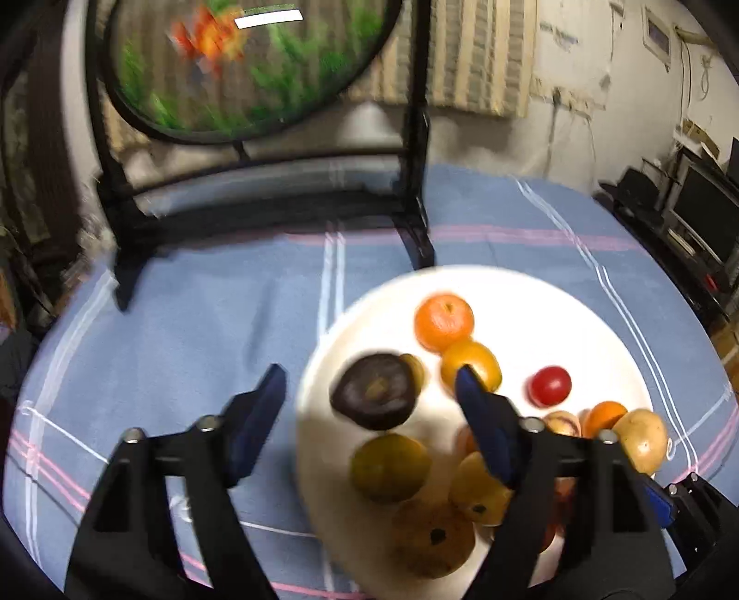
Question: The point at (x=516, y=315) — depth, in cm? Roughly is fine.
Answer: Looks like 21 cm.

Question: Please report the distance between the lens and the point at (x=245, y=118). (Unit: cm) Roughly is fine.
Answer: I'd say 21 cm.

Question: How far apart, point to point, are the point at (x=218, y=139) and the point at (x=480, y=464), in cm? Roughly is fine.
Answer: Estimated: 31 cm.

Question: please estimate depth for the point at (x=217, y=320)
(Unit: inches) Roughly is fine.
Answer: It's about 9 in away.

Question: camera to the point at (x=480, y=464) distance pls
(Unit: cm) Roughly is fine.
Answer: 10 cm or so.

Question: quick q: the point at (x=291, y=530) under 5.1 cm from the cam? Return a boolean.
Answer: False

